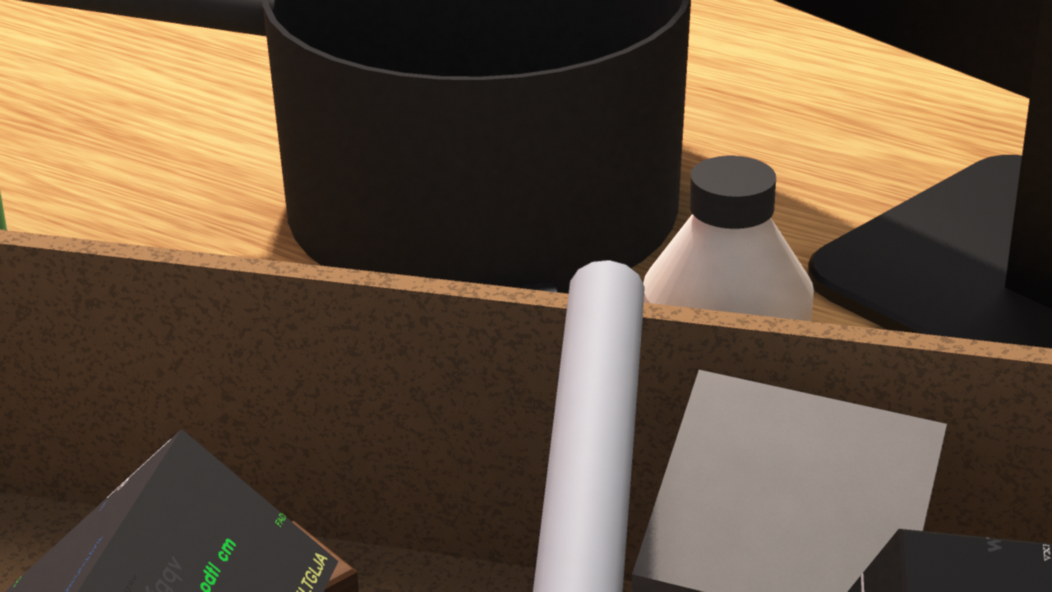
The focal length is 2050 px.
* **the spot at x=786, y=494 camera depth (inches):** 25.2
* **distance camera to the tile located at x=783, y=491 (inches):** 25.2
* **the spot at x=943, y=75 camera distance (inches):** 44.4
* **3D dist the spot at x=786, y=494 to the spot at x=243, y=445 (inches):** 9.0
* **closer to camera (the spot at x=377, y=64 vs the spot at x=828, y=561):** spot at x=828, y=561
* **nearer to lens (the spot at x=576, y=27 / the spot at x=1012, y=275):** spot at x=1012, y=275
